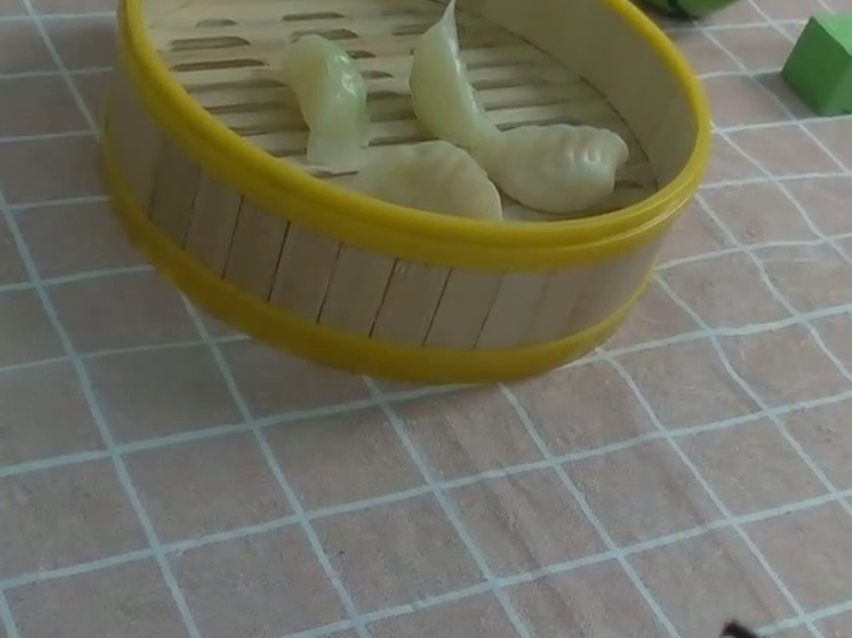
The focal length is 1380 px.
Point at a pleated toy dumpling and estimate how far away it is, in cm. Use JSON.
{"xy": [425, 174], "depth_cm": 48.7}
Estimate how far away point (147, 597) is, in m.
0.402
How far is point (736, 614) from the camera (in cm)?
45.2
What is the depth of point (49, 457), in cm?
43.3
